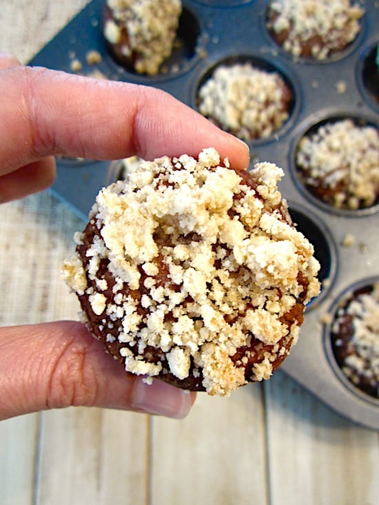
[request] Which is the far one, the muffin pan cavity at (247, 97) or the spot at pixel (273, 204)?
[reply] The more distant is the muffin pan cavity at (247, 97).
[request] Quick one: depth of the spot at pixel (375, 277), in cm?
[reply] Roughly 33.6 cm.
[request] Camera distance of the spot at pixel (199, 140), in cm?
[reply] Maybe 26.8 cm.
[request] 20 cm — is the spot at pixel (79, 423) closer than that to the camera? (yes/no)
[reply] No
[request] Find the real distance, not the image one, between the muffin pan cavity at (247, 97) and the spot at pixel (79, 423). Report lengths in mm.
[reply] Roughly 170 mm in a straight line.
